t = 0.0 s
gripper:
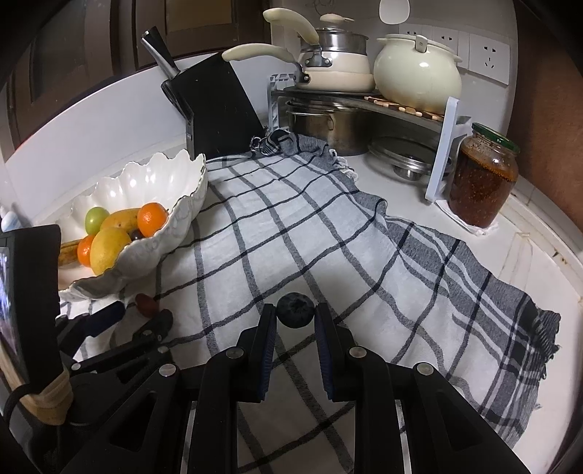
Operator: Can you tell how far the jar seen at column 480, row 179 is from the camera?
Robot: 21.3 cm
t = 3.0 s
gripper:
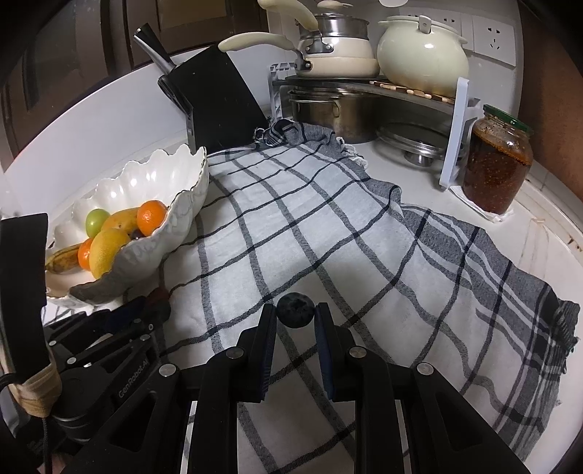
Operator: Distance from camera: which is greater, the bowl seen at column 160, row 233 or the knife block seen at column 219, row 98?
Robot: the knife block
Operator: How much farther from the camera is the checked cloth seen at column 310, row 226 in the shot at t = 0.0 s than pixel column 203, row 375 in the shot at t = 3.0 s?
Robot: 19.8 cm
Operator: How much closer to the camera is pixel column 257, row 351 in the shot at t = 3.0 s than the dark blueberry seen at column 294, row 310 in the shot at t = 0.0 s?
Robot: 3.8 cm
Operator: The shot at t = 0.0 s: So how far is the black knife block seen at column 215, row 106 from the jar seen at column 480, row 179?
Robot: 44.7 cm
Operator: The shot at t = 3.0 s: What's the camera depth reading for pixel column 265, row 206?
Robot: 27.0 cm
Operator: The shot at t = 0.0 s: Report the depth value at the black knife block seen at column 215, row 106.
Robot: 33.3 cm
